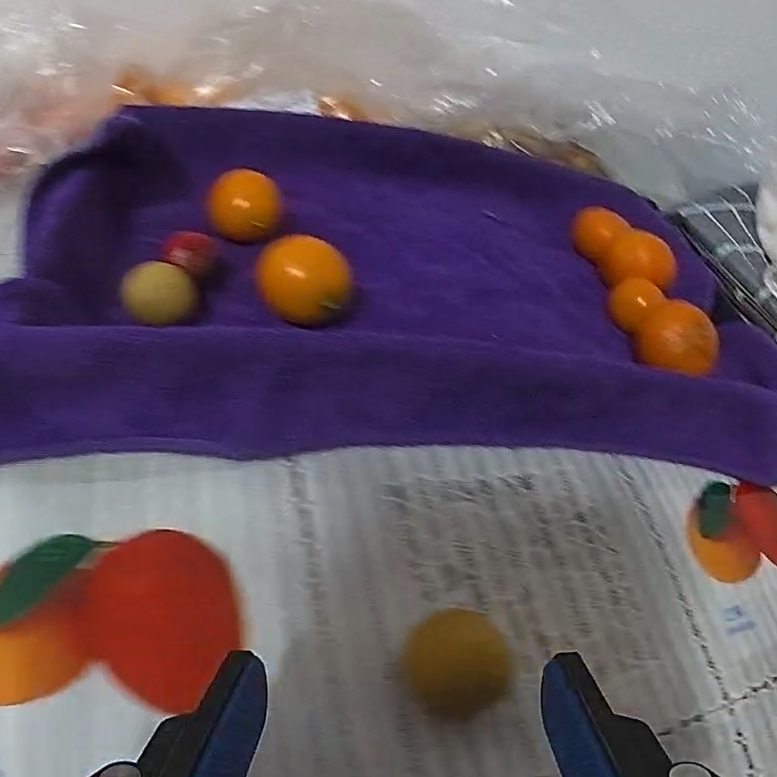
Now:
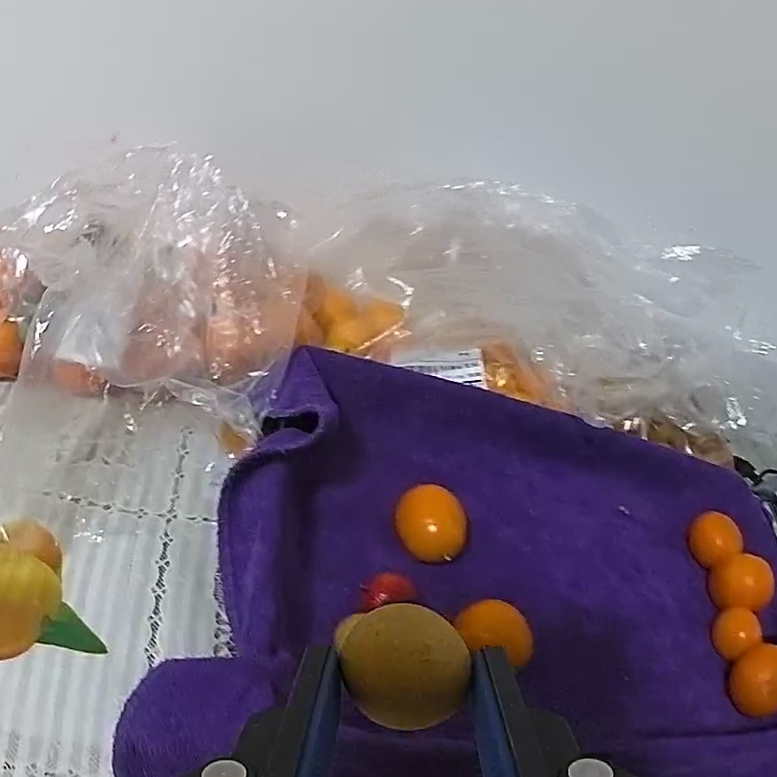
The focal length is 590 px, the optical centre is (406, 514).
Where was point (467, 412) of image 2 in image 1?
[301, 140]
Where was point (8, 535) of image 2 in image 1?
out of view
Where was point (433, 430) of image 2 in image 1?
[266, 157]
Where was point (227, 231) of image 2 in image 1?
[54, 35]
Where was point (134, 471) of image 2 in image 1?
out of view
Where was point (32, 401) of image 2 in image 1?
out of view
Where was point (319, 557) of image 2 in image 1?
[131, 253]
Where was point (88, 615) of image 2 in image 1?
out of view
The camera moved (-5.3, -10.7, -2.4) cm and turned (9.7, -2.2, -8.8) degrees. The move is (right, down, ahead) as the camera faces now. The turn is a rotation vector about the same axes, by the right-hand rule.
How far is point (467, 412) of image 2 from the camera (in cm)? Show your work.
In image 1: (301, 140)
Lens distortion: too large to triangulate
Estimated depth ≈ 32.8 cm
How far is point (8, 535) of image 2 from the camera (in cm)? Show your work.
In image 1: out of view, so can't triangulate
Estimated depth ≈ 20.7 cm
